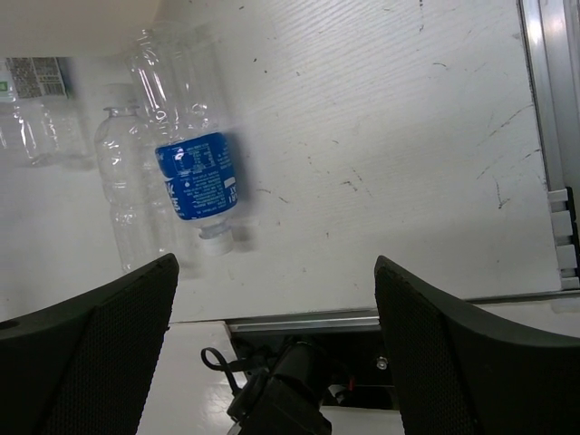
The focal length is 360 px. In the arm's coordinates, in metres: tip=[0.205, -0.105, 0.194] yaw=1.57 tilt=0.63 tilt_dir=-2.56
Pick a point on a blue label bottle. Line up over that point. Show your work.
Blue label bottle: pixel (200, 177)
Spot straight below the gripper: (363, 171)
Gap right in the picture ≈ -0.130 m
Gap up in the picture ≈ -0.006 m
Picture right, in the arm's axes = (cos(yaw), sin(yaw)) = (cos(1.57), sin(1.57)) = (0.001, 1.000)
Picture up, in the arm's axes = (-sin(yaw), cos(yaw)) = (-1.000, 0.001)
Move = gap right × picture right + gap up × picture up = -0.130 × (0.001, 1.000) + (-0.006) × (-1.000, 0.001) = (0.006, -0.130) m
Target = tip + move = (0.205, -0.105) + (0.006, -0.130) = (0.211, -0.235) m
Length of the move = √(0.006² + (-0.130)²) = 0.130 m
Already lined up (within 0.02 m)? 0.130 ≥ 0.02, so no
